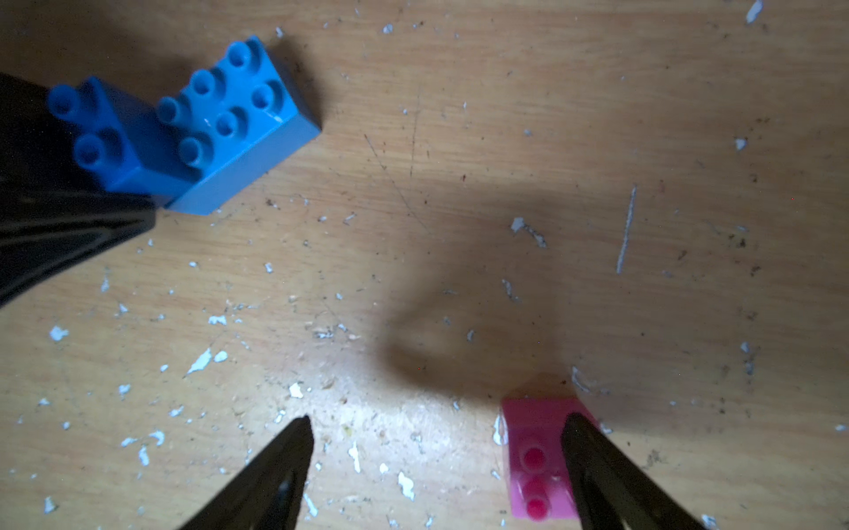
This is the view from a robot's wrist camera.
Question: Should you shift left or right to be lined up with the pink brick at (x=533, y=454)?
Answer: Right, as far as I can tell.

